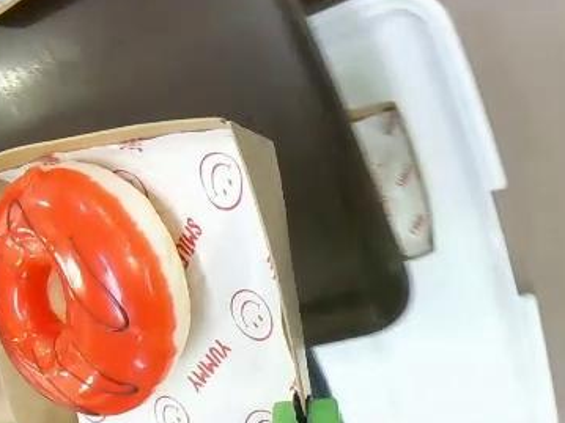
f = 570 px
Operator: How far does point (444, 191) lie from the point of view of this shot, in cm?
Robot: 46.9
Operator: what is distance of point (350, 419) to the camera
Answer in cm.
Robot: 57.3
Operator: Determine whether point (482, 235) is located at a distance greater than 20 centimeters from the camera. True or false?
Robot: true
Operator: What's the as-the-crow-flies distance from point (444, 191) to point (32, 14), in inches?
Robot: 13.5
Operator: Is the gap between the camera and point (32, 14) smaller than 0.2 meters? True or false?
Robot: false
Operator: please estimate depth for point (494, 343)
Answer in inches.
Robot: 19.4
